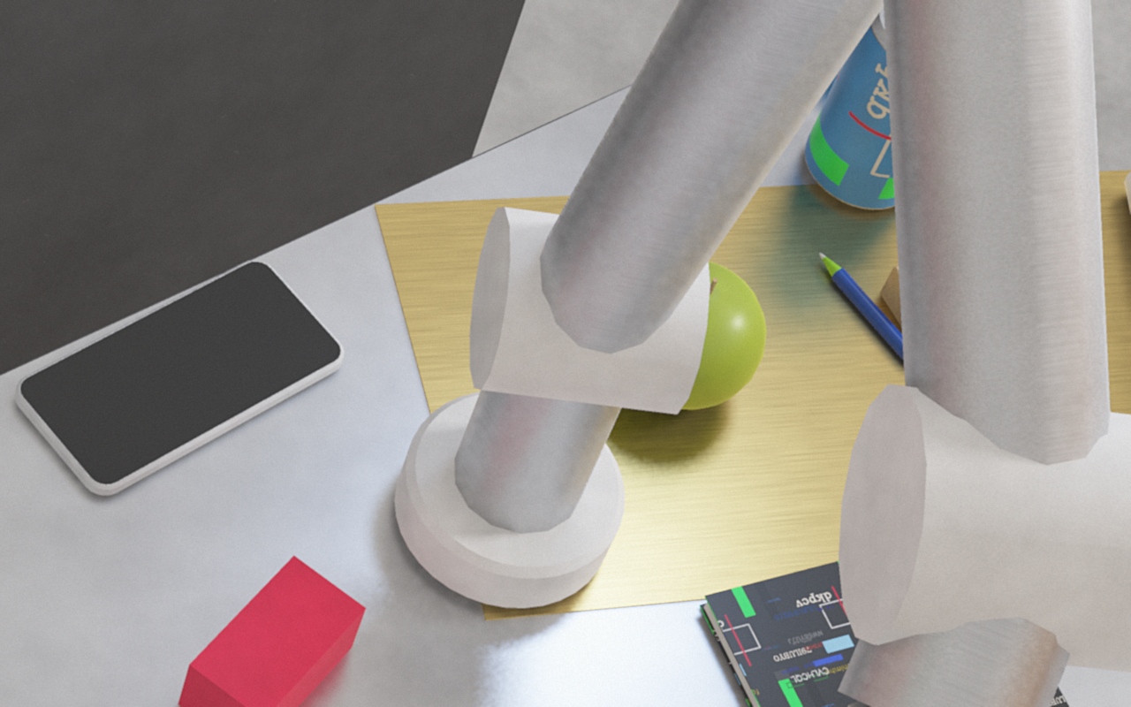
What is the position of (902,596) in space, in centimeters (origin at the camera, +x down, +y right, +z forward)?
(7.5, 10.4, 92.2)

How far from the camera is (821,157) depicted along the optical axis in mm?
1654

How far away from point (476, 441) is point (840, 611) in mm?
213

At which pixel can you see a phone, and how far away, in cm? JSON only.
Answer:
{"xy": [178, 376], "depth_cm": 147.8}

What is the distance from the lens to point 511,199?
5.276 feet

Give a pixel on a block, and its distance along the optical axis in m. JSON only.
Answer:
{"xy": [276, 644], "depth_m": 1.368}

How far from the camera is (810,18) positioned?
104.5 cm

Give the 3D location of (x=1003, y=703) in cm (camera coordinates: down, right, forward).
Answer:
(10.9, 13.6, 93.0)

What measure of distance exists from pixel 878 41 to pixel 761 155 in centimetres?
45.0

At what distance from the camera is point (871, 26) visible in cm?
158.3

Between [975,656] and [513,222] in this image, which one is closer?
[975,656]

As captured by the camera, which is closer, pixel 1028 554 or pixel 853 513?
pixel 1028 554

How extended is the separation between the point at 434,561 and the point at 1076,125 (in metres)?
0.590

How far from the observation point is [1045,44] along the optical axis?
91.1cm

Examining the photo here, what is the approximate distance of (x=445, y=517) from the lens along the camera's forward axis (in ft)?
4.700

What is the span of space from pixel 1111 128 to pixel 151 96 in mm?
1314

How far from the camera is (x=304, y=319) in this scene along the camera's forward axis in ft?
4.979

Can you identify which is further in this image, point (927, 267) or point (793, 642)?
point (793, 642)

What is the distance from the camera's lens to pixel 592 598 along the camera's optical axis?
57.80 inches
